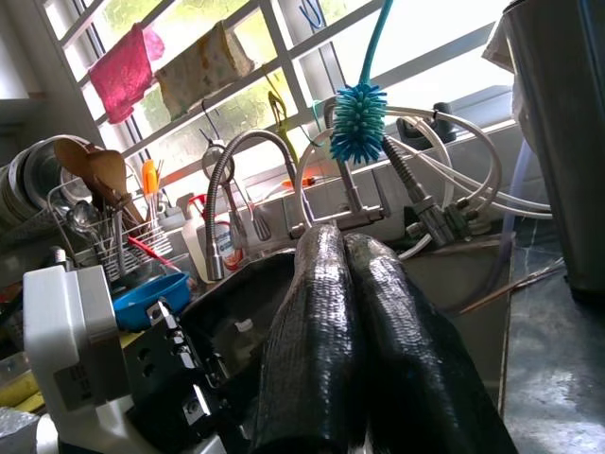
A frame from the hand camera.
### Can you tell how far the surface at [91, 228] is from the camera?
0.795 m

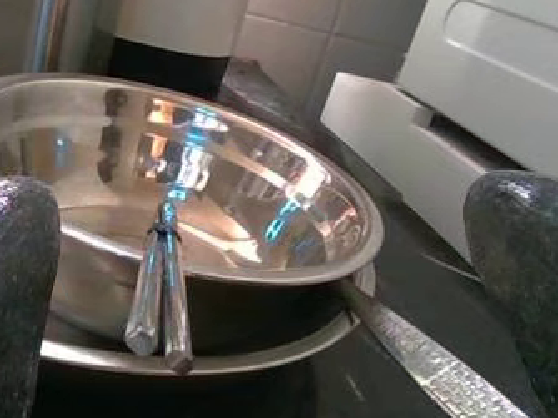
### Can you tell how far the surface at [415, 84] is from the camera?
0.504 m

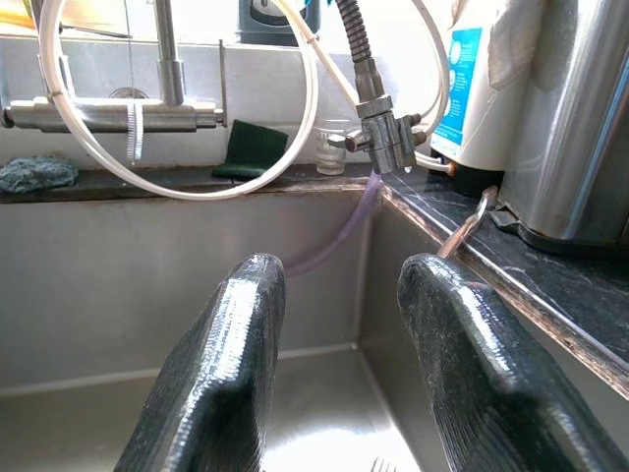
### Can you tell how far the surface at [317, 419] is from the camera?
0.419 m

